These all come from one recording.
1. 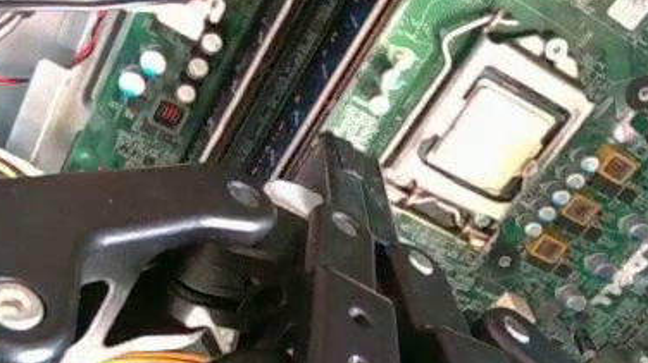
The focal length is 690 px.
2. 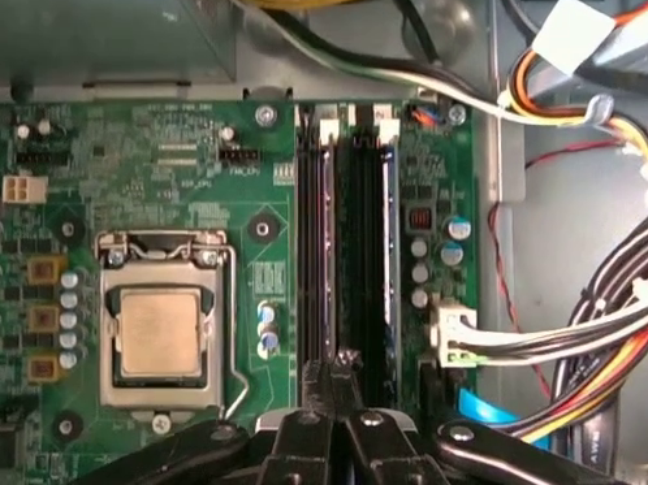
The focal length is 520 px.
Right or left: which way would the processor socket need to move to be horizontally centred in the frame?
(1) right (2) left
1
